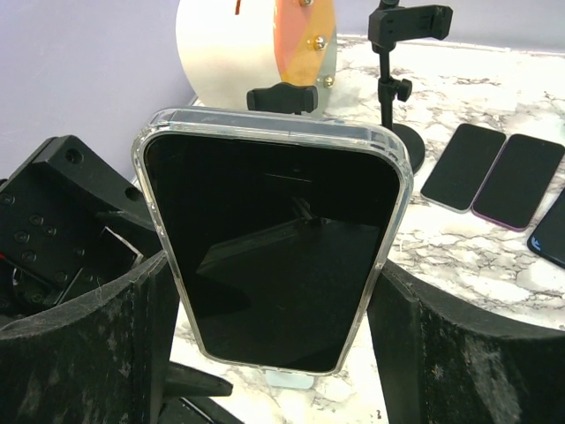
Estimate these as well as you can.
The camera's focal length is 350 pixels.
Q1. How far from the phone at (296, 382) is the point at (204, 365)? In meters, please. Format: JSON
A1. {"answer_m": 0.139}

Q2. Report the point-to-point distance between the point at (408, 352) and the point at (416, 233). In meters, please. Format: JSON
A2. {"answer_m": 0.427}

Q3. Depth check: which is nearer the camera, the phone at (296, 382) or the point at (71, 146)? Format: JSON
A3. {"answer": "point at (71, 146)"}

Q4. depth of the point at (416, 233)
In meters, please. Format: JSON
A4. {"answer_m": 0.489}

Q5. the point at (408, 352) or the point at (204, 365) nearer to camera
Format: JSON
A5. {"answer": "point at (408, 352)"}

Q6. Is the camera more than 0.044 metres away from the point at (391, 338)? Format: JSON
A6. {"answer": true}

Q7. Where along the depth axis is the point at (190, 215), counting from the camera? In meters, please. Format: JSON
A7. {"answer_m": 0.107}

